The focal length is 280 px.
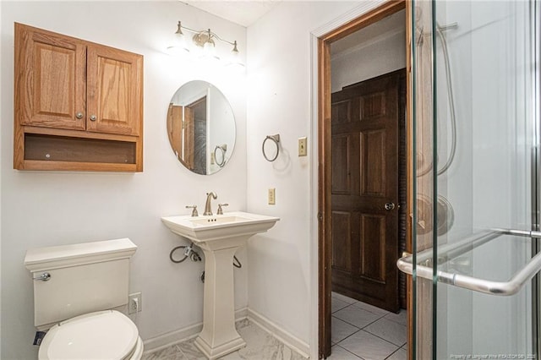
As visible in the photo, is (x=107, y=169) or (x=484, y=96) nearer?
(x=484, y=96)

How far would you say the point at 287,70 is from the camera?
2062mm

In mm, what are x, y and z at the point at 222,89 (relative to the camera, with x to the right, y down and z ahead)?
(-406, -773, 2355)

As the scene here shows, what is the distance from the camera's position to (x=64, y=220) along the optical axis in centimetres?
165

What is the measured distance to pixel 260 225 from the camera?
6.21 feet

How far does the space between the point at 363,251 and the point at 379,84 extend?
1612mm

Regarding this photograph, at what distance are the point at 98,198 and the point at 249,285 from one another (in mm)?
1390

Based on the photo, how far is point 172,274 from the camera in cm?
205

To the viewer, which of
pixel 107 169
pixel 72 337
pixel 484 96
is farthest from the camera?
pixel 107 169

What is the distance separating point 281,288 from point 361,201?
1.21m

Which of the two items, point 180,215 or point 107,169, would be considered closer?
point 107,169

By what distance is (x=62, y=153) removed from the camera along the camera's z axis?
1.66 meters

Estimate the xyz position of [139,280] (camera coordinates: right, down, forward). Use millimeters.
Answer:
(-898, 694, 1904)

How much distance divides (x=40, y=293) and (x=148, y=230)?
0.68 meters

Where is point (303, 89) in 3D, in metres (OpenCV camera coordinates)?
(0.23, -0.64, 1.94)

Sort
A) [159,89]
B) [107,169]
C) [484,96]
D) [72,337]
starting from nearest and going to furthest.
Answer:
[484,96] → [72,337] → [107,169] → [159,89]

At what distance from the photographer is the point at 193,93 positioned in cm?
219

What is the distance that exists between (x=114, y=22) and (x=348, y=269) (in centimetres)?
288

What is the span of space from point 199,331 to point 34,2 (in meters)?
2.38

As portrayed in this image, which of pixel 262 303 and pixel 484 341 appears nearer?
pixel 484 341

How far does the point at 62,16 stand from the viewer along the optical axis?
1645 mm

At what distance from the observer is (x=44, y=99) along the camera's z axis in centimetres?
147

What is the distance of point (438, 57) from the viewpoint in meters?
0.55
